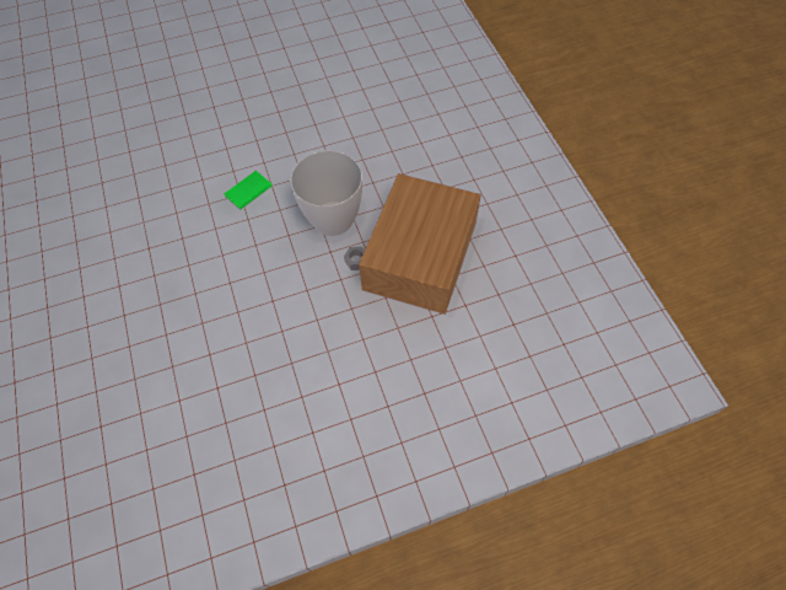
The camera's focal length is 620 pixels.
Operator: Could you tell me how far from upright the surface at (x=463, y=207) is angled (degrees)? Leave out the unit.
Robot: 90
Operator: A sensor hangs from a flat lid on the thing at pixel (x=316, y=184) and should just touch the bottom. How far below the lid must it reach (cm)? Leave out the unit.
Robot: 8
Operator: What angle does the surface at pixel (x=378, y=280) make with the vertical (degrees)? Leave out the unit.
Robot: 0
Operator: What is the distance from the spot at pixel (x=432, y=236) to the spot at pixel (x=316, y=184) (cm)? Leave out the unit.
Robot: 18
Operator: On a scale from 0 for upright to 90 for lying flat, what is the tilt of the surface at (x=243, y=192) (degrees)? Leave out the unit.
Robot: 90
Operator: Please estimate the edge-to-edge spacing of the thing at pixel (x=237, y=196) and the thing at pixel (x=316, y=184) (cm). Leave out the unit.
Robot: 7
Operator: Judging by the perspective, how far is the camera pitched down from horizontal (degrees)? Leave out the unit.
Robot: 61
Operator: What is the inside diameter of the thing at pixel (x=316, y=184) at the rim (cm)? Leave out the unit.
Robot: 8
